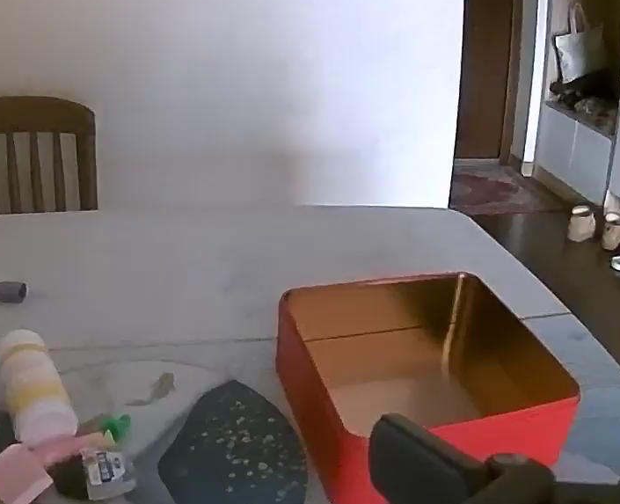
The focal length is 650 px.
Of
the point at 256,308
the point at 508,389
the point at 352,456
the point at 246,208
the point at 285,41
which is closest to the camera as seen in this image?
the point at 352,456

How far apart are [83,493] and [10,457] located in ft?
0.182

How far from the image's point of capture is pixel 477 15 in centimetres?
305.3

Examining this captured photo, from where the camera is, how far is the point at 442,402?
0.524 m

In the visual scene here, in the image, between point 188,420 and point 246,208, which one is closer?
point 188,420

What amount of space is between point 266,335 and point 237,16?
96.1cm

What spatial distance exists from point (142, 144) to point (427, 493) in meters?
1.387

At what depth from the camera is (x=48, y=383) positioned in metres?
0.423

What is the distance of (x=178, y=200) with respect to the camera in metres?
1.480

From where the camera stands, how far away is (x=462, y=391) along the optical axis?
54.1 centimetres

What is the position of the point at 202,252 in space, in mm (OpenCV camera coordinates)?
(-117, 0, 708)

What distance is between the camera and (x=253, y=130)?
4.764ft

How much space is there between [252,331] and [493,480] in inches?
19.58

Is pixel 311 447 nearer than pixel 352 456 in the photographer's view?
No

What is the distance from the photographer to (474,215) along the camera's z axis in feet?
9.154

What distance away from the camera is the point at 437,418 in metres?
0.504

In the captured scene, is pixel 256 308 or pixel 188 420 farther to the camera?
pixel 256 308

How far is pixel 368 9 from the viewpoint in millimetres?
1394

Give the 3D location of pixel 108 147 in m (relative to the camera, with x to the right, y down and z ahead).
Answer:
(-0.440, -0.235, 1.390)

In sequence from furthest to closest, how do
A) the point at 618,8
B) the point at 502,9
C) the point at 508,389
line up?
the point at 502,9, the point at 618,8, the point at 508,389

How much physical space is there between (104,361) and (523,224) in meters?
2.500

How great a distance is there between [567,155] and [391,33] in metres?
1.878

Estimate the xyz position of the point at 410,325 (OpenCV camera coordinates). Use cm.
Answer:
(9.0, 6.3, 57.5)
